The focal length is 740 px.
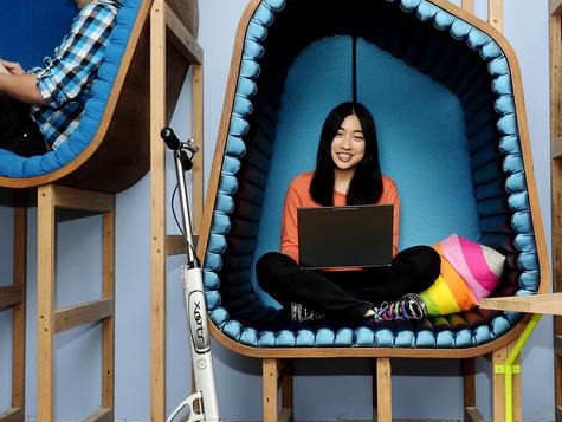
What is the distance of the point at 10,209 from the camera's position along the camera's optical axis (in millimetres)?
2516

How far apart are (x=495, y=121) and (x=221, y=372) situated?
1184mm

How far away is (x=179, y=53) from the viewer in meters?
2.26

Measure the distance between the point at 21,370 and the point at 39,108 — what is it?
91cm

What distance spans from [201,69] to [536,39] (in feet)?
3.63

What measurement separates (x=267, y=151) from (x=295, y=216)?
0.76ft

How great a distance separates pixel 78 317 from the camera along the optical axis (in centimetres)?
215

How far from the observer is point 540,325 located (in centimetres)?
237

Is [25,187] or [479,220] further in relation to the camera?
[479,220]

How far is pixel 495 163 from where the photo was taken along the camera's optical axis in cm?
210

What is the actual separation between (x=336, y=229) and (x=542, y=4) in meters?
1.06

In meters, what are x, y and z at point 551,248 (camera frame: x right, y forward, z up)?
(0.87, 2.35, -0.12)

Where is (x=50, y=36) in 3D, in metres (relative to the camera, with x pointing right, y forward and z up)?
(-0.78, 2.49, 0.59)

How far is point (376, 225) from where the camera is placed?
205cm

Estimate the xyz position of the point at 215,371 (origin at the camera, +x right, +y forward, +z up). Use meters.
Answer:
(-0.21, 2.42, -0.53)

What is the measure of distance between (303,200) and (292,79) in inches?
16.9

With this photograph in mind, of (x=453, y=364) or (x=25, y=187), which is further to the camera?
(x=453, y=364)

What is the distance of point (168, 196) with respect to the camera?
2.42m

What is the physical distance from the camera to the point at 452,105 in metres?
2.41

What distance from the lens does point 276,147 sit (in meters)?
2.46

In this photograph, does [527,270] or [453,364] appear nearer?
[527,270]
